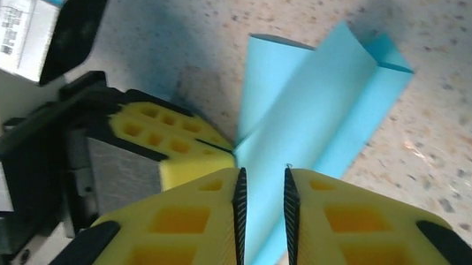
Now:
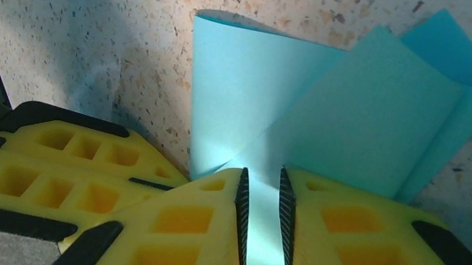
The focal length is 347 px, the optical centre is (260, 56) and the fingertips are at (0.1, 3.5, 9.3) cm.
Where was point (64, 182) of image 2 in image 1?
[158, 134]
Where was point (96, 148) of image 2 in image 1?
[174, 120]
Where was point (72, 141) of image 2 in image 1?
[158, 114]
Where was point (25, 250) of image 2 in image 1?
[140, 165]
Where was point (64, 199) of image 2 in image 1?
[160, 142]
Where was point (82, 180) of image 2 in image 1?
[168, 135]
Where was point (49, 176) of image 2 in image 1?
[149, 130]
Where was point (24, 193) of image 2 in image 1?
[137, 135]
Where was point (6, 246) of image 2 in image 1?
[130, 161]
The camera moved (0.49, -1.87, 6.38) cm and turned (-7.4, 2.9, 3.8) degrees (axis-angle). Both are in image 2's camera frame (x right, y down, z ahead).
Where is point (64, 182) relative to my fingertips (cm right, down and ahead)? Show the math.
Same point in image 1: (158, 134)
Lens distortion: small
With the camera's turn undone = (158, 134) rotated by (7.4, -2.9, -3.8) degrees = (145, 96)
Shift in y = 96 − 182 = -86 px
Pixels from centre = 96 − 56 = 40 px
Depth = (focal length × move down − pixels from centre × move ahead) ÷ shift = (347 × (-1.87) − 40 × 6.38) ÷ (-86) = (-648.89 − 255.2) ÷ (-86) = -904.09 ÷ (-86) = 10.5 cm
Right of the camera = (x − centre x) × depth ÷ focal length = (64 − 260) × 10.5 ÷ 347 = -5.9 cm
Down from the camera = (y − centre y) × depth ÷ focal length = (182 − 56) × 10.5 ÷ 347 = 3.8 cm
Offset = (right, down, depth) − fingertips = (-5.9, 3.8, 10.5) − (0.1, 3.5, 9.3) = (-6.0, 0.3, 1.2) cm
Between the fingers? no
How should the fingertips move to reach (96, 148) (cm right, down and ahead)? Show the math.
Same point in image 1: (174, 120)
Lens distortion: small
With the camera's turn undone = (174, 120) rotated by (7.4, -2.9, -3.8) degrees = (160, 81)
Shift in y = 81 − 148 = -67 px
Pixels from centre = 81 − 56 = 25 px
Depth = (focal length × move down − pixels from centre × move ahead) ÷ shift = (347 × (-1.87) − 25 × 6.38) ÷ (-67) = (-648.89 − 159.5) ÷ (-67) = -808.39 ÷ (-67) = 12.1 cm
Right of the camera = (x − centre x) × depth ÷ focal length = (96 − 260) × 12.1 ÷ 347 = -5.7 cm
Down from the camera = (y − centre y) × depth ÷ focal length = (148 − 56) × 12.1 ÷ 347 = 3.2 cm
Offset = (right, down, depth) − fingertips = (-5.7, 3.2, 12.1) − (0.1, 3.5, 9.3) = (-5.8, -0.3, 2.8) cm
Between the fingers? no
